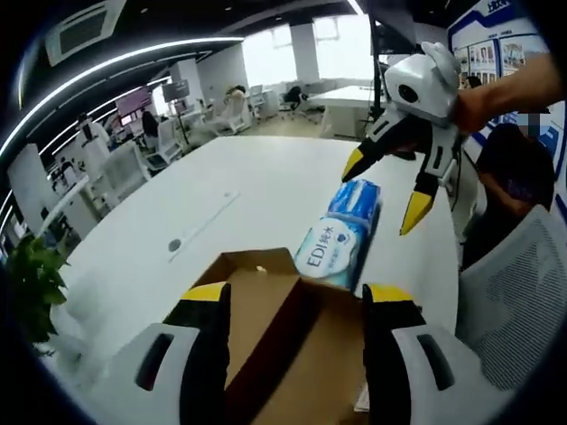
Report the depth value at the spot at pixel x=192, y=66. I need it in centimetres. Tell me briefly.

Roughly 450.8 cm.

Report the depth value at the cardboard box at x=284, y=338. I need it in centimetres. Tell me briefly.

Roughly 20.3 cm.

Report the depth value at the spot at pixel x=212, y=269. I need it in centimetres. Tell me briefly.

Roughly 29.6 cm.

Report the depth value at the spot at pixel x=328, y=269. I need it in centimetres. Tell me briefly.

Roughly 24.6 cm.

